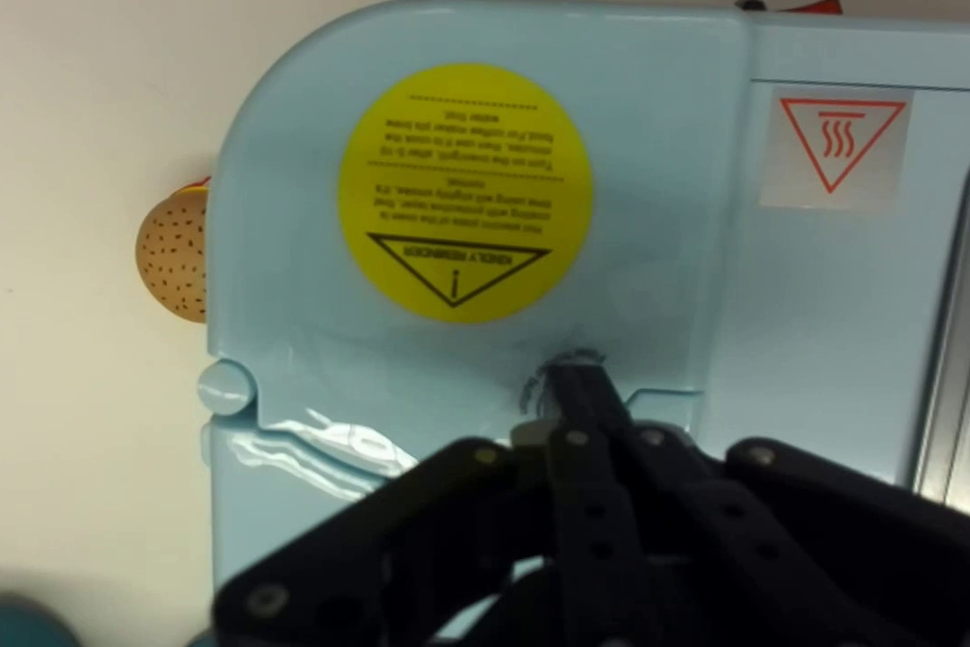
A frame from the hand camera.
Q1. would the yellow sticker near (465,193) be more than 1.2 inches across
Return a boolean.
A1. True

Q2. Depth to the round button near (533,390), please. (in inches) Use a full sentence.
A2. Looking through the camera, the round button near (533,390) is about 7.0 inches away.

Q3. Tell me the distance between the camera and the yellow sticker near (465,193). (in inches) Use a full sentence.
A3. From the lens, the yellow sticker near (465,193) is about 6.5 inches away.

